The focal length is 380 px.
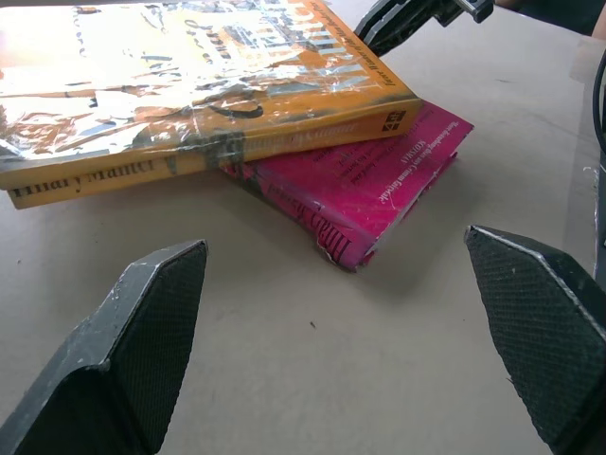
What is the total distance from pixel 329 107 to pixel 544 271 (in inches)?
6.74

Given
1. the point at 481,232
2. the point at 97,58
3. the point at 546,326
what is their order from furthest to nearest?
the point at 97,58
the point at 481,232
the point at 546,326

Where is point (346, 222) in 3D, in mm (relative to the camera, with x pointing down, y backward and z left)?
(-4, -192, -22)

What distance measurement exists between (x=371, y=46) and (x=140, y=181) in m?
0.21

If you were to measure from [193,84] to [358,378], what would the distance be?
181mm

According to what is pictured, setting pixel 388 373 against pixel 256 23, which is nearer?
pixel 388 373

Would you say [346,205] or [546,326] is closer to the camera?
[546,326]

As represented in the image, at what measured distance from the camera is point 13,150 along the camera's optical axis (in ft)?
0.54

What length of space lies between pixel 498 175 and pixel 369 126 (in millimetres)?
120

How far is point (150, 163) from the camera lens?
0.18 meters

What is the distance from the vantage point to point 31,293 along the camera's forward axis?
0.17 meters

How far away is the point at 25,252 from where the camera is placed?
0.18m

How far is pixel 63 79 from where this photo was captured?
204 millimetres

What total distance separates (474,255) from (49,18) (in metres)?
0.30

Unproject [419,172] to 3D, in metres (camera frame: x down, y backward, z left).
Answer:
(-0.035, -0.231, -0.072)

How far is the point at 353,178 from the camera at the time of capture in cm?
21.6

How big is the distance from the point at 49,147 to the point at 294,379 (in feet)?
0.50

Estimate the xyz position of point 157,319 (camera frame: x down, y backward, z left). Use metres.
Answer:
(0.017, -0.070, 0.027)

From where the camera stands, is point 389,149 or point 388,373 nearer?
point 388,373

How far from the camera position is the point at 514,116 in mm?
349

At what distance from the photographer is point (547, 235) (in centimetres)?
24.4

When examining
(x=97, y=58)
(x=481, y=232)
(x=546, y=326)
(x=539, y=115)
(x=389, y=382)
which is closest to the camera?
(x=546, y=326)

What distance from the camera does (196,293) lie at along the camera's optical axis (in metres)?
0.09
